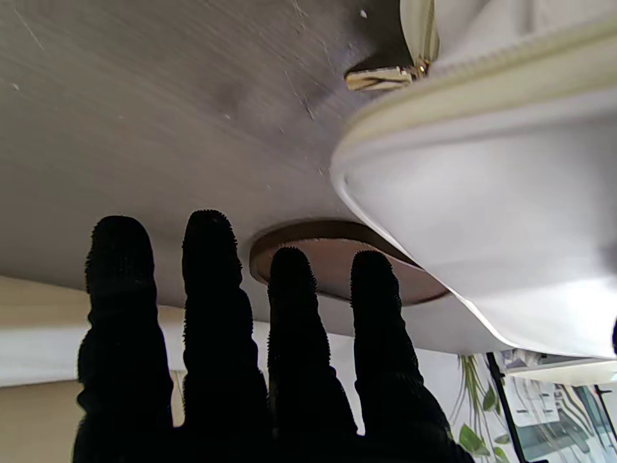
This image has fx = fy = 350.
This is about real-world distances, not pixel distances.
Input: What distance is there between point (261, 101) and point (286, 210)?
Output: I get 9.8cm.
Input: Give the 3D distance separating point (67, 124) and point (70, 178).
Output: I get 4.9cm.
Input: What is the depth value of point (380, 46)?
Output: Close to 14.3cm.
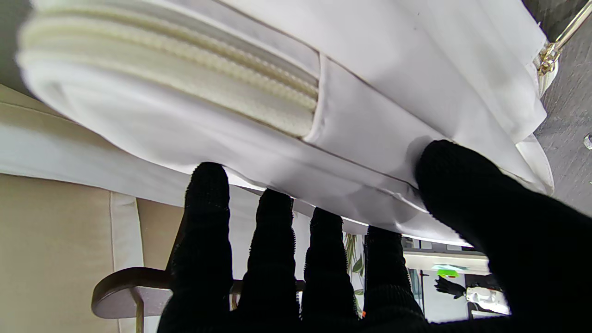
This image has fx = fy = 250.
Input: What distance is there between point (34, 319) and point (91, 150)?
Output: I get 19.4cm.
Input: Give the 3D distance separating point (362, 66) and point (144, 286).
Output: I get 20.9cm.
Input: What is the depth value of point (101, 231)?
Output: Close to 32.1cm.
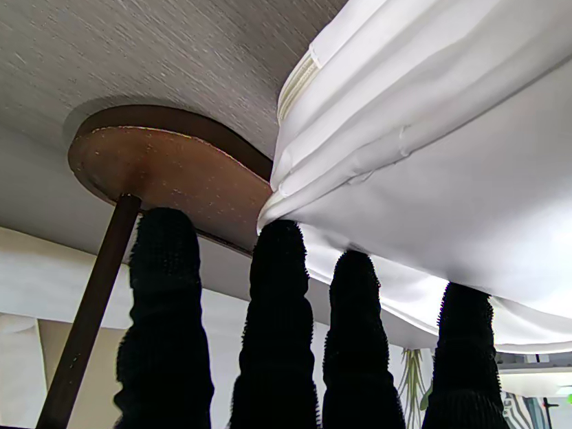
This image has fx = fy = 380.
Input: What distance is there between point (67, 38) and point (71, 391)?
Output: I get 18.9cm.
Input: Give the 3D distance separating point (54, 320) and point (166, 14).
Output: I get 35.4cm.
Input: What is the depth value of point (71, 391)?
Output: Close to 22.8cm.
